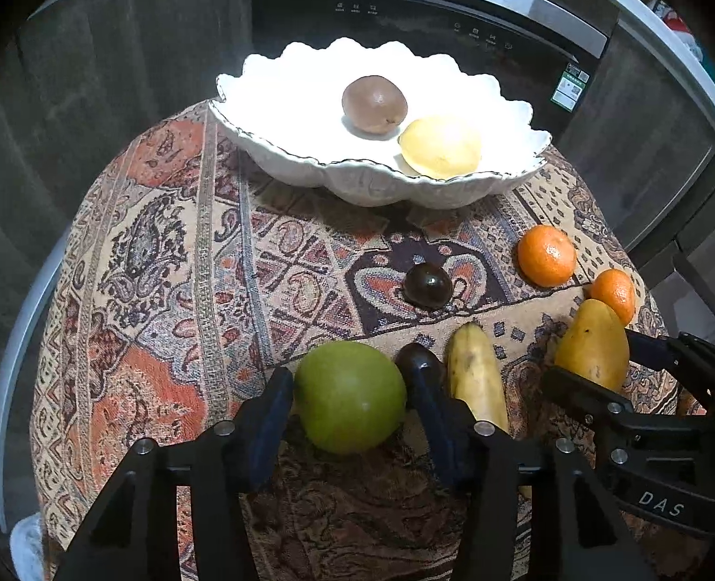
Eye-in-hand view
Question: What is the distance between the camera and point (296, 172)? Tell me briefly.
Answer: 15.0 centimeters from the camera.

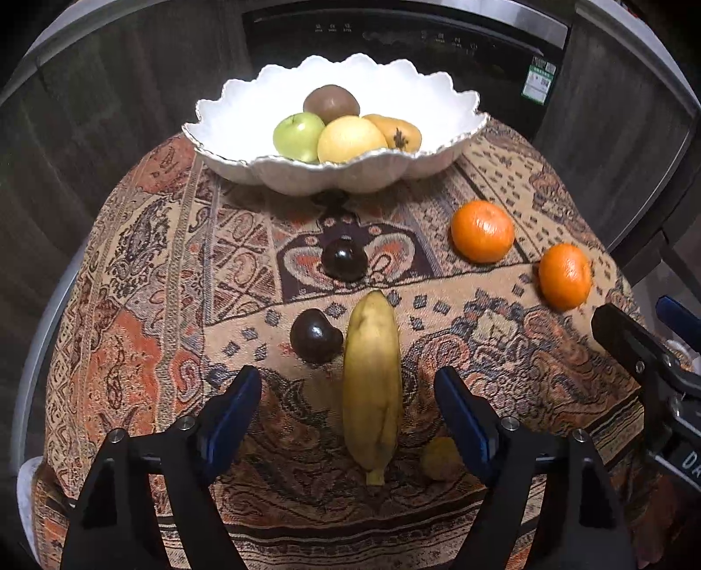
Question: What is the distance between the camera and point (447, 469)? Tell me briefly.
Answer: 10.2 centimeters from the camera.

